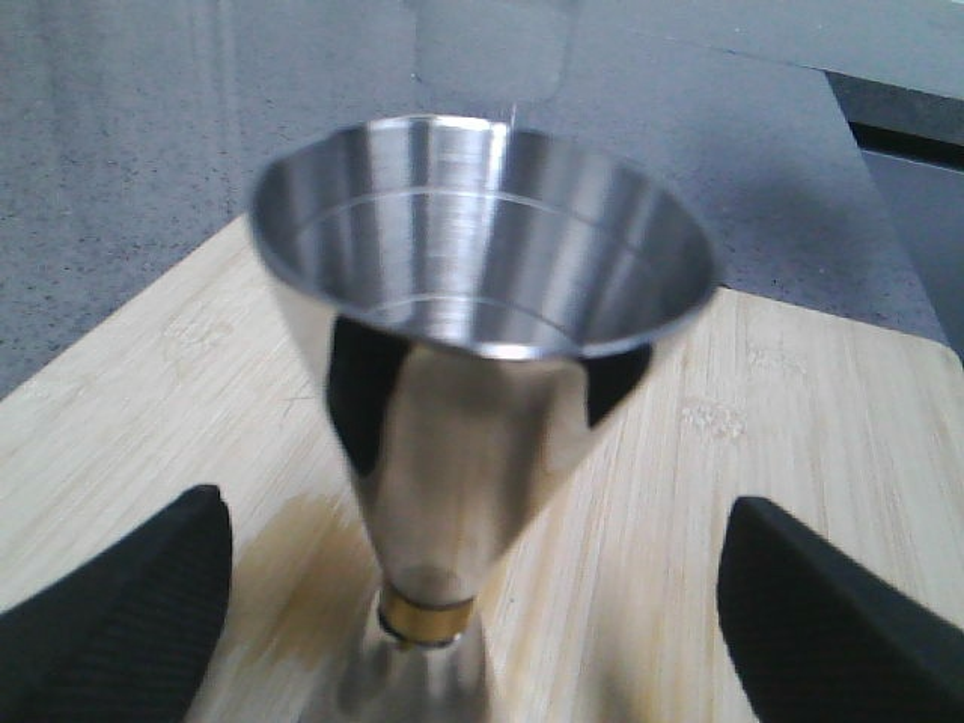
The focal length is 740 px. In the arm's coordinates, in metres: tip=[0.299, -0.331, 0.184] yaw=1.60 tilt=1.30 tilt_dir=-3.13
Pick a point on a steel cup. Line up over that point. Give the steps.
Steel cup: at (469, 347)
Going straight down, the gripper lands at: (469, 610)
Gap right in the image: about -0.008 m
Gap up in the image: about -0.028 m (measured parallel to the ground, though from here the point appears above the landing spot)
Image right, in the arm's axes = (cos(yaw), sin(yaw)) = (cos(1.60), sin(1.60)) = (-0.029, 1.000)
Image up, in the arm's axes = (-sin(yaw), cos(yaw)) = (-1.000, -0.029)
Move = gap right * image right + gap up * image up = -0.008 * (-0.029, 1.000) + (-0.028) * (-1.000, -0.029) = (0.028, -0.007) m
New position = tip + move = (0.299, -0.331) + (0.028, -0.007) = (0.327, -0.338) m
Distance to move = sqrt(0.028^2 + (-0.007)^2) = 0.029 m
Lined up before the move (within 0.02 m)? 0.029 >= 0.02, so no
